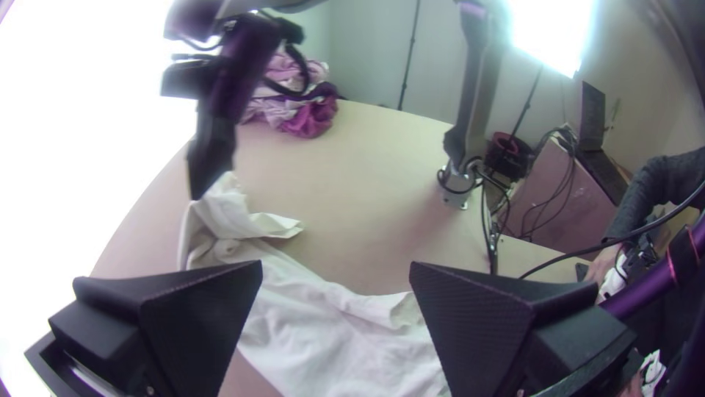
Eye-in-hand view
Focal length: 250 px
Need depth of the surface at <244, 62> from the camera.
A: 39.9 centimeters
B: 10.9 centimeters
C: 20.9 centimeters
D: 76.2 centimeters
C
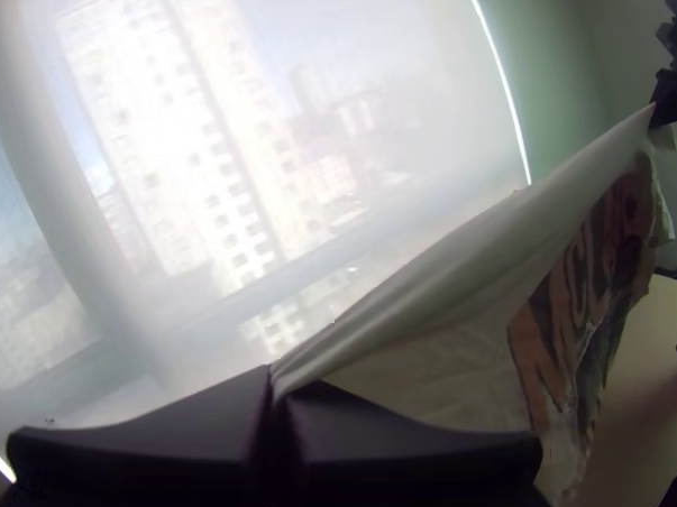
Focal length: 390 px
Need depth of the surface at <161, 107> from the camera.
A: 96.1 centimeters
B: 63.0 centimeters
B
